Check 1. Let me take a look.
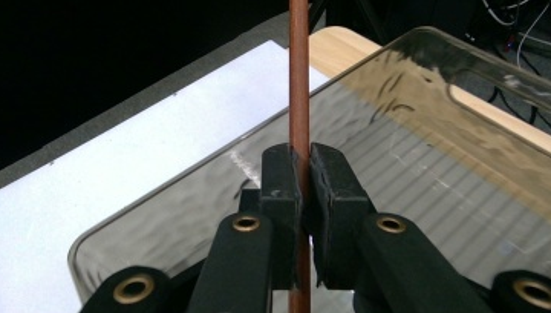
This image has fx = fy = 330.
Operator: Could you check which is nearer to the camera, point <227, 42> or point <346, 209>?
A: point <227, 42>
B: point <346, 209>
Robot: B
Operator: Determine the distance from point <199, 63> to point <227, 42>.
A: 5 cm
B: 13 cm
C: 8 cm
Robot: B
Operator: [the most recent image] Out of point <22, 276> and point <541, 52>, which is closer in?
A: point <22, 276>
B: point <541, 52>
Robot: A
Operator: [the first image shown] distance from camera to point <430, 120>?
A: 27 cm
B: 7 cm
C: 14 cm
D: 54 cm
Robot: A
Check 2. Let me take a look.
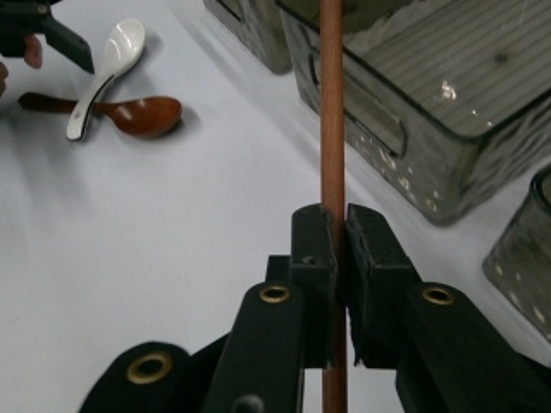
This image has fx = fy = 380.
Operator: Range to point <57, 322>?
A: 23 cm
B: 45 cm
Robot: A
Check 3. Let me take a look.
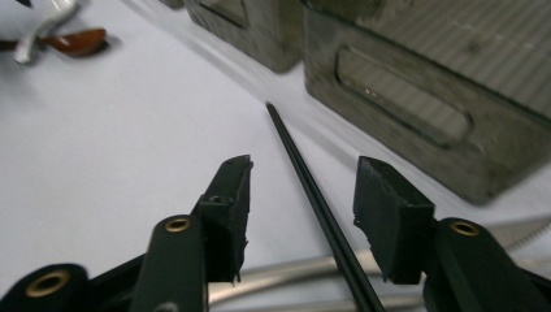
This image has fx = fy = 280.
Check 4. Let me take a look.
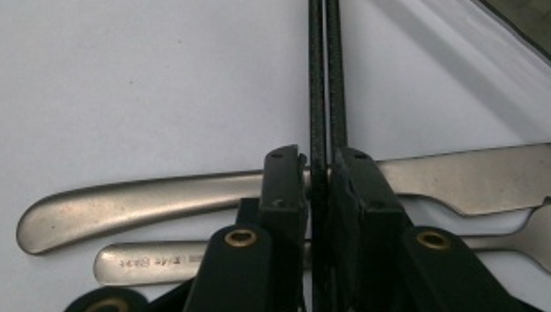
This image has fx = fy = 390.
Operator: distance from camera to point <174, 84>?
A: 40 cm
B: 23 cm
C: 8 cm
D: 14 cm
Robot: D
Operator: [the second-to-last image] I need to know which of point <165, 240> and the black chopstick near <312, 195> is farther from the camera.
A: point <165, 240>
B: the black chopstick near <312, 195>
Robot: B
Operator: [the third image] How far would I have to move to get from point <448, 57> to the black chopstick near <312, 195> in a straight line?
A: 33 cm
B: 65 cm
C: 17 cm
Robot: C
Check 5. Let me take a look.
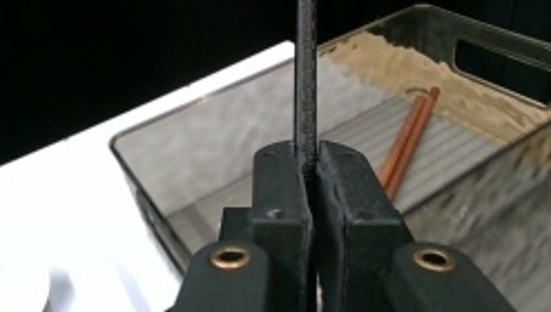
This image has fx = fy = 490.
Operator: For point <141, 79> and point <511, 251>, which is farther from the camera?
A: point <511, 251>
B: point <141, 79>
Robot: B
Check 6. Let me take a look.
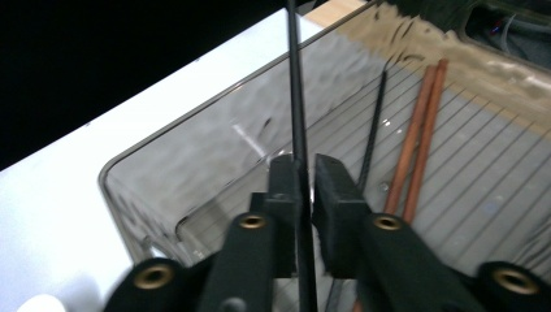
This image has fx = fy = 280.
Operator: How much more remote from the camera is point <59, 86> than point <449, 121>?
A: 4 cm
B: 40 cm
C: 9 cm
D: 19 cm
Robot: D
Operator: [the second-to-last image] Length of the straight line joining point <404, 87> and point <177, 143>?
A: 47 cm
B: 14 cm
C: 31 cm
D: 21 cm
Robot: D
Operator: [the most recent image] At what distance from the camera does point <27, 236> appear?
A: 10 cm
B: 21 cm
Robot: B
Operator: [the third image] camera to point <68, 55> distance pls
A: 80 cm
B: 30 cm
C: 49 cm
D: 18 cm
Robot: B
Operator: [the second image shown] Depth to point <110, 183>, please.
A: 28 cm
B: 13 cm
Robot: A
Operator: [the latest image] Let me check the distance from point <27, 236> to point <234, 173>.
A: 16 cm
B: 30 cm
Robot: A
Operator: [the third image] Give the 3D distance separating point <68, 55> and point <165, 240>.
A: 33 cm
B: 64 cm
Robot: A
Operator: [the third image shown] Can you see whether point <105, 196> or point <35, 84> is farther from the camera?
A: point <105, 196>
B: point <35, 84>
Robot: B
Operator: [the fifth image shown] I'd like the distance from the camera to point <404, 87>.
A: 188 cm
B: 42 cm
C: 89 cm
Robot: B
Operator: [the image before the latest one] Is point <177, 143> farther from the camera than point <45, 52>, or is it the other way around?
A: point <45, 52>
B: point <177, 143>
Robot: A
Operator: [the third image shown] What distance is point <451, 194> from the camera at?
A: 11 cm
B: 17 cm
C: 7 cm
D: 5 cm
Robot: B
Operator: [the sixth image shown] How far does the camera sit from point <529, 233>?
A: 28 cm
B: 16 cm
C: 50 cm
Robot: B
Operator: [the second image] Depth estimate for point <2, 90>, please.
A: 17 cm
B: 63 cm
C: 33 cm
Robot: C
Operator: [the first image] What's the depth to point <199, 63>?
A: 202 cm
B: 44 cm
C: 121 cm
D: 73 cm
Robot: C
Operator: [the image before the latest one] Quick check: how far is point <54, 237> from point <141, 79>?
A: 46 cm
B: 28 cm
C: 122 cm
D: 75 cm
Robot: D
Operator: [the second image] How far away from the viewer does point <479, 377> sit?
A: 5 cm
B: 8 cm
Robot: A
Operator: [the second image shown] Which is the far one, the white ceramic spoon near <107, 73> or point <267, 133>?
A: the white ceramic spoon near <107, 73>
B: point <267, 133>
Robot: A
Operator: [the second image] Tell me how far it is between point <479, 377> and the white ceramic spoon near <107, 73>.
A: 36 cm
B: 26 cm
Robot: A
